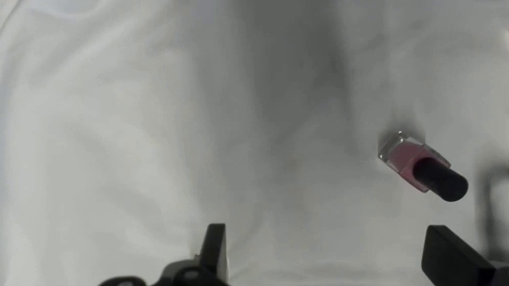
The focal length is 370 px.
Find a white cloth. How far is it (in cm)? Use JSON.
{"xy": [143, 119], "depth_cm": 27.7}
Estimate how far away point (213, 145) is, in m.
0.285
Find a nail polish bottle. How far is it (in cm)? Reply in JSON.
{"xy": [410, 157], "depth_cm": 25.9}
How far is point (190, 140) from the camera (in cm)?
28.3
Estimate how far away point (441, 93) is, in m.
0.275
